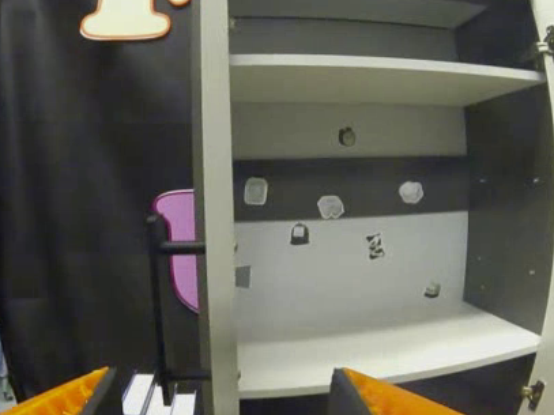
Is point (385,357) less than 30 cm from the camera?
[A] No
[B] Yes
[A]
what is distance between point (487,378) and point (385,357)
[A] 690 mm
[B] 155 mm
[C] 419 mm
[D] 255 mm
[D]
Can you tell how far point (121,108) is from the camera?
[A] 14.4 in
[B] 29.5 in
[B]
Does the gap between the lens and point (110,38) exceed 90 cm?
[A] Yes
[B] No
[B]
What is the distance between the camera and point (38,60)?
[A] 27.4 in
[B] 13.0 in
[A]
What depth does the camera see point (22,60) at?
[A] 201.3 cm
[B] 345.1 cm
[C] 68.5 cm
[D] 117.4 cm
[C]
